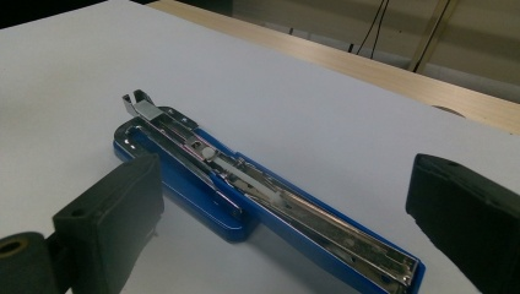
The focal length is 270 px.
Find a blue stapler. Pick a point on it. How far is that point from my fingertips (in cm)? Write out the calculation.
Where the fingertips would meet: pixel (280, 162), depth ≈ 11.2 cm
Blue stapler: pixel (233, 194), depth ≈ 15.3 cm
Forward = object depth - fingertip depth = 15.3 - 11.2 = 4.1 cm
Right of the fingertips ≈ -2.4 cm
Down from the fingertips ≈ 2.1 cm
Straight-line distance = √(forward² + right² + down²) = √(4.1² + (-2.4)² + 2.1²) = 5.2 cm
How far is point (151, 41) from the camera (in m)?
0.35
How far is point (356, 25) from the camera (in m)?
1.23
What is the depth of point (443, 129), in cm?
23.5
